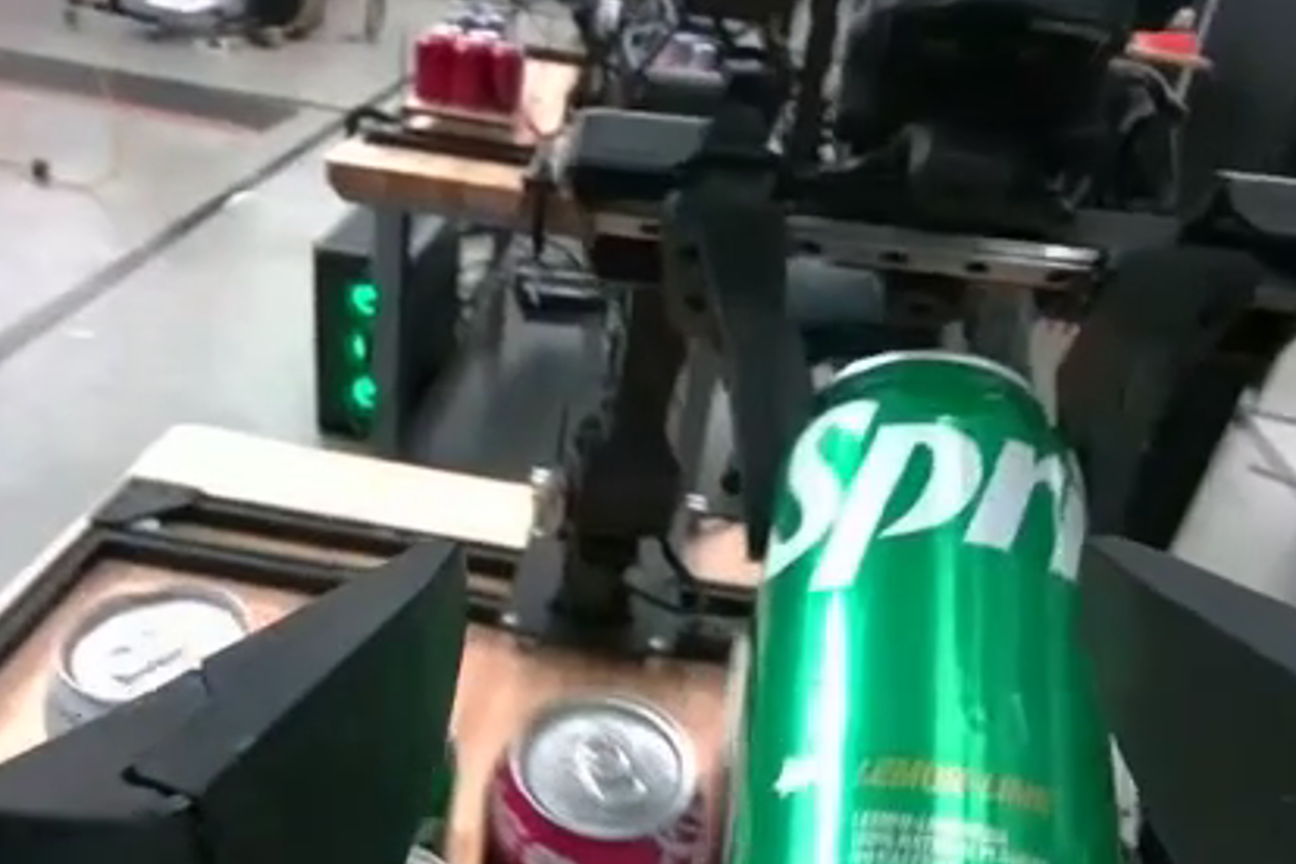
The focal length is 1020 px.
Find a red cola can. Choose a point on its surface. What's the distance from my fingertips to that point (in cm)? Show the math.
Where the fingertips would meet: pixel (782, 589), depth ≈ 11.0 cm
Red cola can: pixel (596, 806), depth ≈ 28.3 cm
Forward = object depth − fingertip depth = 28.3 − 11.0 = 17.3 cm
Right of the fingertips ≈ -3.6 cm
Down from the fingertips ≈ 9.1 cm
Total distance = √(forward² + right² + down²) = √(17.3² + (-3.6)² + 9.1²) = 19.9 cm
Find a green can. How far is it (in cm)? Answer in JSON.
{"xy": [921, 777], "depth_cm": 15.6}
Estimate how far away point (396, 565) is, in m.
0.098
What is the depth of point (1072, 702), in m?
0.169
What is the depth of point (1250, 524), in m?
2.768
